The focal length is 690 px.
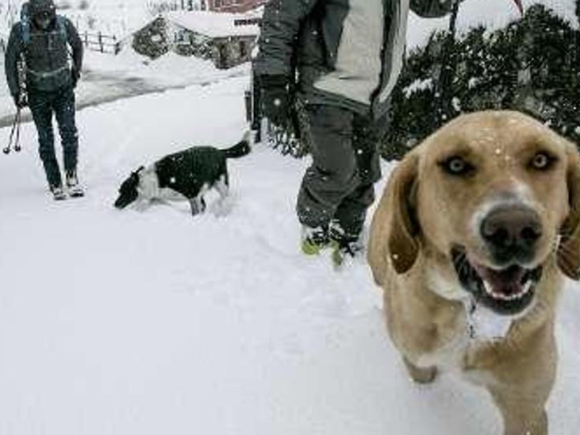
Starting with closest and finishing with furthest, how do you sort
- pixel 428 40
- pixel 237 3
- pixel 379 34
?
1. pixel 379 34
2. pixel 428 40
3. pixel 237 3

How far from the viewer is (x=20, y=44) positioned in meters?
6.74

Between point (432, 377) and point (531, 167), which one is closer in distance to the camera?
point (531, 167)

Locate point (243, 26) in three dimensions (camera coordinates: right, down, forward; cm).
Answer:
(-242, -1000, 3633)

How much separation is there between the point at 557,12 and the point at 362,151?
86.7 inches

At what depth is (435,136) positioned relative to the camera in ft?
6.58

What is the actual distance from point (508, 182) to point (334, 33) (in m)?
2.10

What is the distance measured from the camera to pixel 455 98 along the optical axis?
608 centimetres

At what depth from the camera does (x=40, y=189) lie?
7.55 meters

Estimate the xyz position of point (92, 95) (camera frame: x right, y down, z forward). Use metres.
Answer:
(-7.07, -4.36, 24.47)

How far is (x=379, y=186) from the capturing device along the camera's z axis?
5.83 m

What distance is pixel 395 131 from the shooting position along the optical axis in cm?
666

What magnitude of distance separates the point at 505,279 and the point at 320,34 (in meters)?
2.26

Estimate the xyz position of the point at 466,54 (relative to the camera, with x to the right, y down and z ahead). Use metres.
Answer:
(1.49, -1.38, 6.00)

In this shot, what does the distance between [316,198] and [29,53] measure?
4.14 meters

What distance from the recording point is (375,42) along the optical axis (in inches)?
143

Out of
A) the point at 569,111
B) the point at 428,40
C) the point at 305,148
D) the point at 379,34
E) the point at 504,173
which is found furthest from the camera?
the point at 305,148

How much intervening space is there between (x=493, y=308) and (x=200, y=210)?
4.60 m

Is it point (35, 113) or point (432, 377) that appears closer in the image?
point (432, 377)

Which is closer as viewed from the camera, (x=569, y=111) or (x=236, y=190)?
(x=569, y=111)

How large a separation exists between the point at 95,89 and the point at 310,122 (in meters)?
24.6

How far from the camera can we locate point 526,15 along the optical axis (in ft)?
17.8

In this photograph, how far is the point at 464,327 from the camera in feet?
6.75
